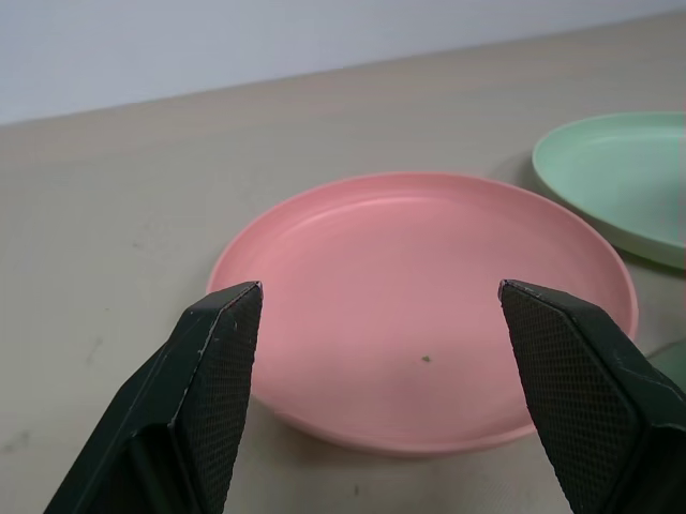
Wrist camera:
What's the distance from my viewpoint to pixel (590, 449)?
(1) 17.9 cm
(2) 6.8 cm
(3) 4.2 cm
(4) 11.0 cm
(2)

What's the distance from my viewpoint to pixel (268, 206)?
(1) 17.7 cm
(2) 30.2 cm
(2)

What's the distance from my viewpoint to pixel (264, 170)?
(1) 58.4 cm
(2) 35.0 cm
(2)

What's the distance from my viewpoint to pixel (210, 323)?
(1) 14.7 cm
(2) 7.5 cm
(2)

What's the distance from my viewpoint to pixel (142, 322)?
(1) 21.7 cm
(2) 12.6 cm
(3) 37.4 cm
(1)

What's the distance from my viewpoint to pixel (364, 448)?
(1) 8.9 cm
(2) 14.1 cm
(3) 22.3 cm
(2)

